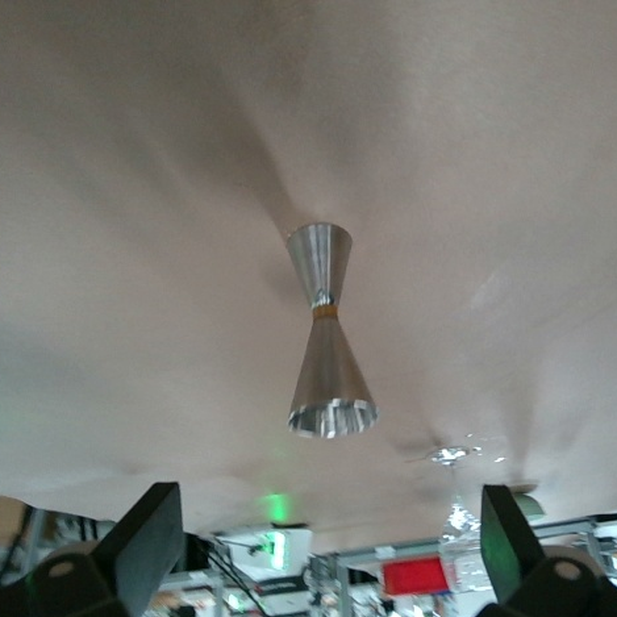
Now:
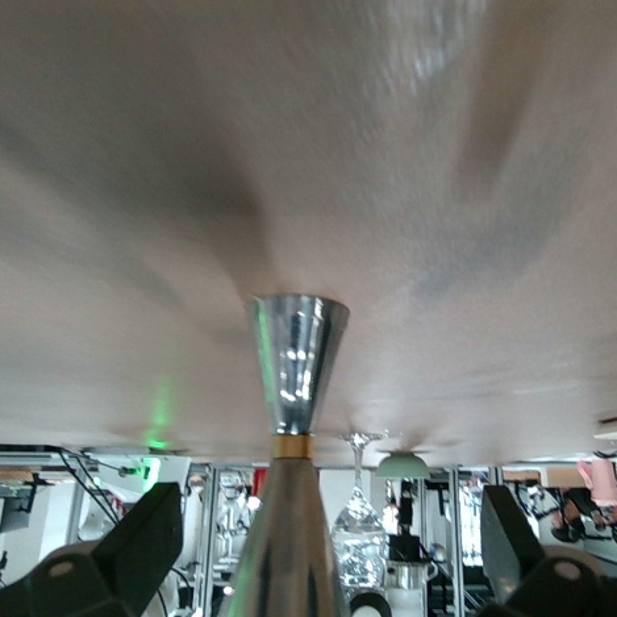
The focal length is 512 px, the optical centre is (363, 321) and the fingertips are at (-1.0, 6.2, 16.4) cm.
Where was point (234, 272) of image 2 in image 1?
[271, 212]
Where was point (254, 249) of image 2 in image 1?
[276, 186]
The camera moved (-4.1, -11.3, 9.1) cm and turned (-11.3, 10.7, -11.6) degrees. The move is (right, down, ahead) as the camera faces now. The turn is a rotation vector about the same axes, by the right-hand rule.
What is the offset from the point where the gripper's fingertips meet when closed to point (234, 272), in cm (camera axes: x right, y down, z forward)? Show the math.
In image 1: (271, 212)
Lens distortion: small
With the camera's turn undone = (271, 212) rotated by (11.3, -10.7, 11.6) degrees = (196, 63)
Disparity in y = 63 - 272 = -209 px
Pixels from centre = 63 - 321 = -258 px
Depth = (focal length · move down - pixels from centre · move ahead) / disparity = (512 · (-11.3) - (-258) · 9.1) / (-209) = (-5785.6 - (-2347.8)) / (-209) = -3437.8 / (-209) = 16.4 cm
Right of the camera = (x - centre x) · depth / focal length = (234 - 363) · 16.4 / 512 = -4.1 cm
Down from the camera = (y - centre y) · depth / focal length = (272 - 321) · 16.4 / 512 = -1.6 cm
From the fingertips = (right, down, depth) - fingertips = (-4.1, -1.6, 16.4) - (-1.0, 6.2, 16.4) = (-3.1, -7.8, 0.0) cm
If I closed now, would that point be between the fingertips? no
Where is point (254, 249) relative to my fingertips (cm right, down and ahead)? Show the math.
In image 1: (276, 186)
Lens distortion: small
With the camera's turn undone = (276, 186) rotated by (11.3, -10.7, 11.6) degrees = (207, 33)
Disparity in y = 33 - 249 = -216 px
Pixels from centre = 33 - 321 = -288 px
Depth = (focal length · move down - pixels from centre · move ahead) / disparity = (512 · (-11.3) - (-288) · 9.1) / (-216) = (-5785.6 - (-2620.8)) / (-216) = -3164.8 / (-216) = 14.7 cm
Right of the camera = (x - centre x) · depth / focal length = (254 - 363) · 14.7 / 512 = -3.1 cm
Down from the camera = (y - centre y) · depth / focal length = (249 - 321) · 14.7 / 512 = -2.1 cm
From the fingertips = (right, down, depth) - fingertips = (-3.1, -2.1, 14.7) - (-1.0, 6.2, 16.4) = (-2.1, -8.3, -1.7) cm
If I closed now, would that point be between the fingertips? no
